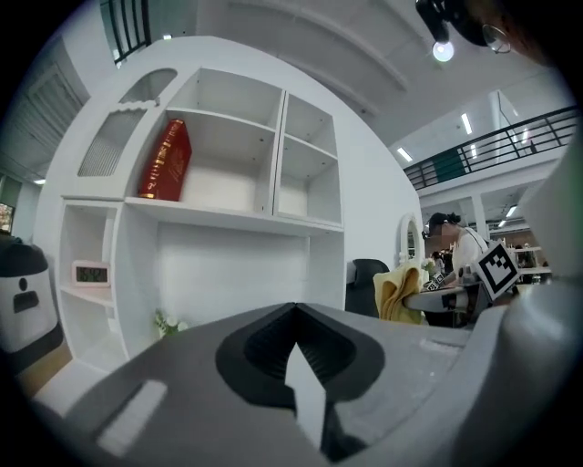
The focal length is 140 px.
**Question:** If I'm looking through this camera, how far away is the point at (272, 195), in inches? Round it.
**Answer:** 15 in

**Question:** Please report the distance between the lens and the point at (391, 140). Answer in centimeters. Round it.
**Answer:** 321 cm

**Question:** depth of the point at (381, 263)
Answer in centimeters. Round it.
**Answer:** 84 cm

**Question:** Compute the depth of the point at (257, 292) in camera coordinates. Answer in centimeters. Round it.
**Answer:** 58 cm

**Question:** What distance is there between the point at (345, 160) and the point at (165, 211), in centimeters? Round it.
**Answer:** 106 cm

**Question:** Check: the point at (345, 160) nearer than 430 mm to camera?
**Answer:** no

